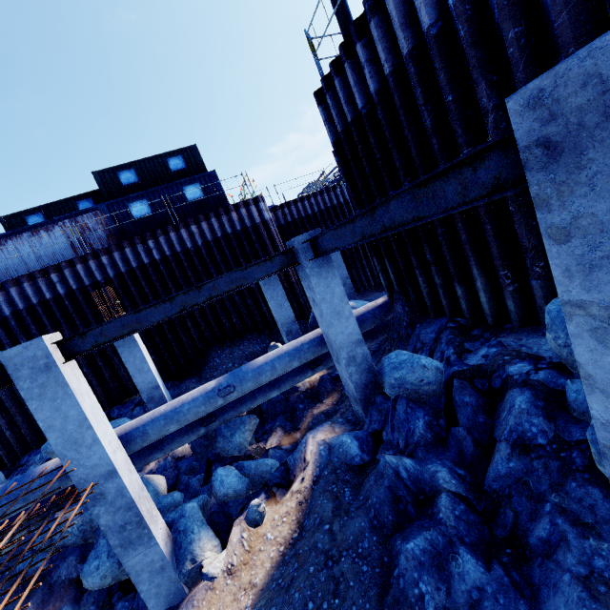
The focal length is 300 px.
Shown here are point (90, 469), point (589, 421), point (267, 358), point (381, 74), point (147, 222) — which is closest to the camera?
point (589, 421)

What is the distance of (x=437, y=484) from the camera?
398 cm

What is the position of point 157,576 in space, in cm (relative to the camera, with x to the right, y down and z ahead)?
(-258, 474, 534)

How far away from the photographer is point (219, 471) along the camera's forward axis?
6980mm

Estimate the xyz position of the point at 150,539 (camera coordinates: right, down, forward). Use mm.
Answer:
(-2680, 4065, 5277)

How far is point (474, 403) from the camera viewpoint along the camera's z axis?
440 centimetres

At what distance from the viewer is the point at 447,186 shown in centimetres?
263

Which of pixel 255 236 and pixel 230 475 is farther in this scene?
pixel 255 236

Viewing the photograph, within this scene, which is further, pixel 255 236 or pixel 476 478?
pixel 255 236

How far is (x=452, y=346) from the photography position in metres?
5.55

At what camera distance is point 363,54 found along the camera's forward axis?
5.68 m

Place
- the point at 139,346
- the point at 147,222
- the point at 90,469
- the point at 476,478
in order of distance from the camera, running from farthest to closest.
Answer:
the point at 147,222 > the point at 139,346 > the point at 90,469 > the point at 476,478

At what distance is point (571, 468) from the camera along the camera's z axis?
306 cm

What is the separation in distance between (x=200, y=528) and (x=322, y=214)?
18.3 meters

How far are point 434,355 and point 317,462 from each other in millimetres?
3064

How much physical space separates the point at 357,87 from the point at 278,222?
1394 cm

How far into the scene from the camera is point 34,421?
1273 centimetres

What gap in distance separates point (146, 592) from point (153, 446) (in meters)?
2.94

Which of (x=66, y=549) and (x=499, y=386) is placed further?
(x=66, y=549)

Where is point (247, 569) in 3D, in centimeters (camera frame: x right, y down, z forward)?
(-96, 439, 506)

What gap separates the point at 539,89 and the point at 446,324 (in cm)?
532

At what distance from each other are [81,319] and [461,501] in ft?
49.3

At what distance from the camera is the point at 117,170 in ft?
58.0
